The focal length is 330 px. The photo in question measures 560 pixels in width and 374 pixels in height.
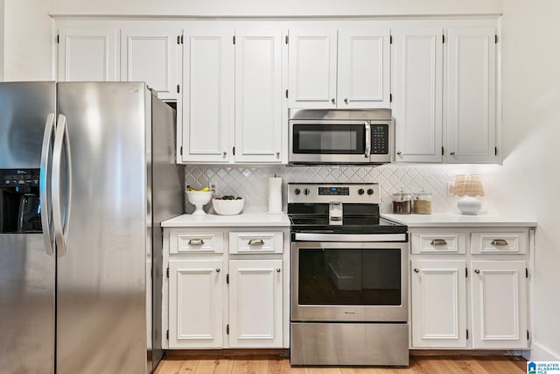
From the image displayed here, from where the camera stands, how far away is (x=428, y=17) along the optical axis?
102 inches

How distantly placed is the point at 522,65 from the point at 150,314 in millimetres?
3033

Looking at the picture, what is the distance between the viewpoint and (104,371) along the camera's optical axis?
192 centimetres

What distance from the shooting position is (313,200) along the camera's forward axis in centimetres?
277

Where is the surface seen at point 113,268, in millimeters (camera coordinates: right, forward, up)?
(-967, 1923, -472)

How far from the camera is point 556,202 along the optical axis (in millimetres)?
2074

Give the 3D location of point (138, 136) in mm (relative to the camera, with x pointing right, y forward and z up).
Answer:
(-826, 1938, 297)

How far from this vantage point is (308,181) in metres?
2.87

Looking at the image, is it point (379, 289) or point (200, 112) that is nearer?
point (379, 289)

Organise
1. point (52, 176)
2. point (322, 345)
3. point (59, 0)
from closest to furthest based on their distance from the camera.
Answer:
1. point (52, 176)
2. point (322, 345)
3. point (59, 0)

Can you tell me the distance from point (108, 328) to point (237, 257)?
844 millimetres

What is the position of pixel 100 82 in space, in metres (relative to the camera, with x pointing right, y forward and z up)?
(-1.04, 1.92, 0.60)

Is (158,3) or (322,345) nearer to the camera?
(322,345)

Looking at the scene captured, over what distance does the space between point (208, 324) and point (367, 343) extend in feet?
3.43

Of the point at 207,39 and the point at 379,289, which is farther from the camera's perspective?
the point at 207,39

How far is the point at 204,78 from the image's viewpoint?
2564 mm

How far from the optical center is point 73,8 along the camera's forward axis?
2541 mm

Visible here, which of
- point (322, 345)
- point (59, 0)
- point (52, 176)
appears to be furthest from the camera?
point (59, 0)

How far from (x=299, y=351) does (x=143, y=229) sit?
1258 mm

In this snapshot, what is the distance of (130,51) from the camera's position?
2.56 meters

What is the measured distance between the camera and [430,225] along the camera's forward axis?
222cm

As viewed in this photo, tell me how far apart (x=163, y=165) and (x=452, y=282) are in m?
2.12

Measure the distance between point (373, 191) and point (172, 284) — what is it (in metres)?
1.71
